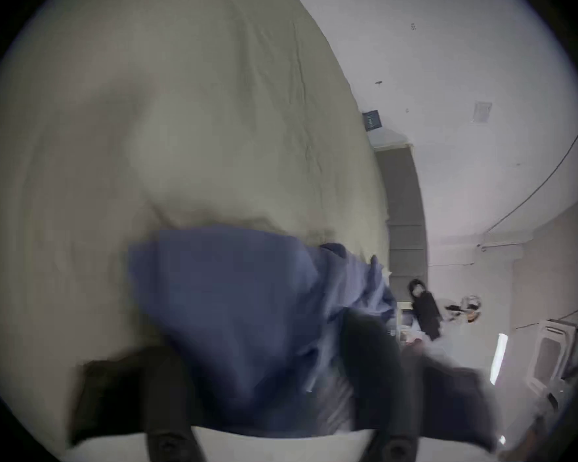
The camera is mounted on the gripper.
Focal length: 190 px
Question: quick check: point (386, 163) or point (392, 118) closer to cam?
Answer: point (392, 118)

Question: Where along the depth axis is point (376, 100), counting from the camera? (Unit: millimetres)
Answer: 910

Question: I want to know how far point (392, 118) is from point (411, 222). (Unit: millimetres)
Answer: 739

Question: Depth of point (438, 181) from the viewer? (Unit: millimetres)
Answer: 1574

Question: What's the camera depth reading for point (411, 222)? (Unit: millimetres)
Answer: 1035

